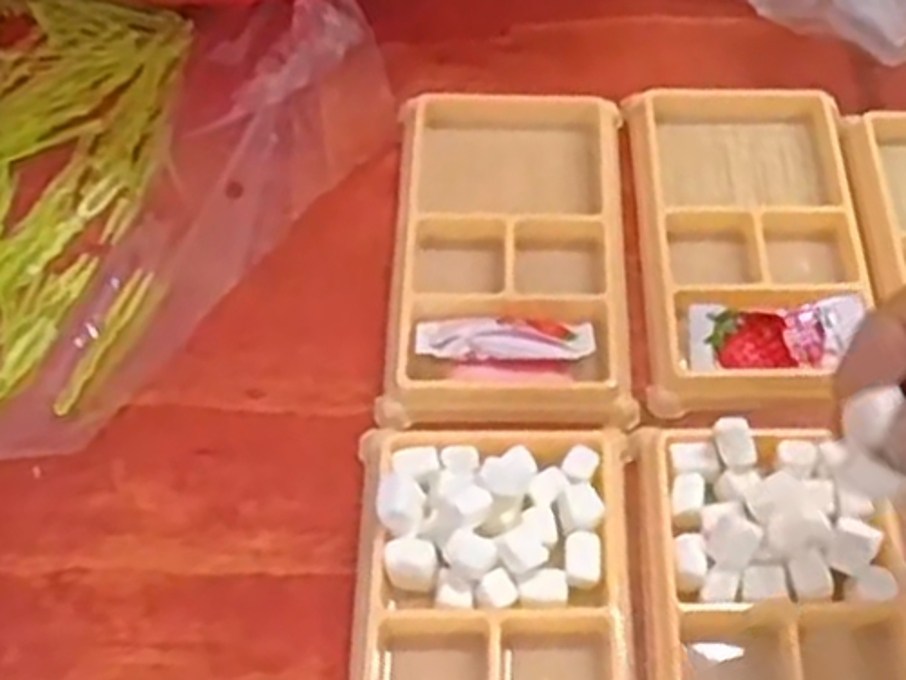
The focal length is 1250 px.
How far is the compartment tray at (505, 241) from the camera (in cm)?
42.8
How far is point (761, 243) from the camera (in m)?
0.423
